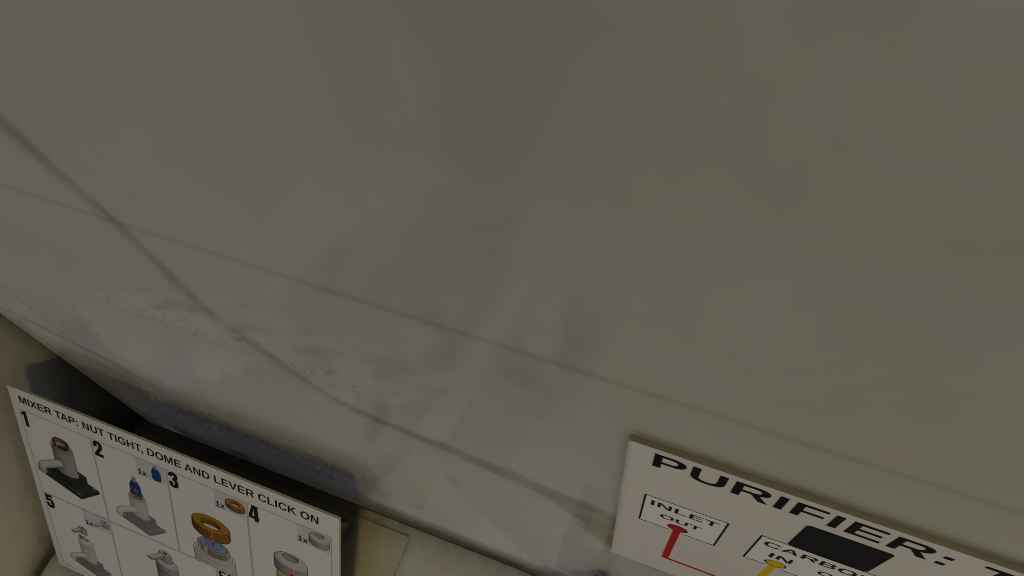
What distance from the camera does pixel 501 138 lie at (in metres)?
0.25

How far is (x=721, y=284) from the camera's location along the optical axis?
274mm

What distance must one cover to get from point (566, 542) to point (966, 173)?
62.6 cm

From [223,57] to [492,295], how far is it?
0.15m

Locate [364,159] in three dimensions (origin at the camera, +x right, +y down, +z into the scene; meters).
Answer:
(-0.056, -0.049, 0.294)

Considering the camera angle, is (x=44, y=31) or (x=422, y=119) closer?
(x=422, y=119)

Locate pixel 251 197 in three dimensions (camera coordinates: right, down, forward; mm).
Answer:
(-121, -42, 360)

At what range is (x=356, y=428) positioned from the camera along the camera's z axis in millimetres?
677

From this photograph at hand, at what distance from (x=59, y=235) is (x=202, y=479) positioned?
0.36 meters

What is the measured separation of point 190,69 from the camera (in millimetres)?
286

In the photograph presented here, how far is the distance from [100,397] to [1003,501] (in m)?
1.04

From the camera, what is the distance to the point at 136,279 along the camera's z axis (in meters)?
0.54

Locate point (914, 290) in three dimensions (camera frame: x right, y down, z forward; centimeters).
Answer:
(12.4, 0.1, 23.8)

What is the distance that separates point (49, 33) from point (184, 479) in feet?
2.01

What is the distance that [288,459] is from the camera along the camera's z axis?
0.96 meters

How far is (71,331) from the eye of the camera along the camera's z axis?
0.79m

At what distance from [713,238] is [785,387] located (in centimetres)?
10.1

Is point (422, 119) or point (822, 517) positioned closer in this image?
point (422, 119)

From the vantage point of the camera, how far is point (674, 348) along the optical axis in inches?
12.94

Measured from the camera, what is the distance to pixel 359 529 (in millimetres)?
1002

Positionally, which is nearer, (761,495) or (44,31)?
(44,31)

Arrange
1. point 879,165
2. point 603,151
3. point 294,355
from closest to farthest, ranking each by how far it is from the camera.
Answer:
point 879,165 < point 603,151 < point 294,355

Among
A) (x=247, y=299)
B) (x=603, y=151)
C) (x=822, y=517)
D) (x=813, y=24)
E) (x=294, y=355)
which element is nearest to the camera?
(x=813, y=24)
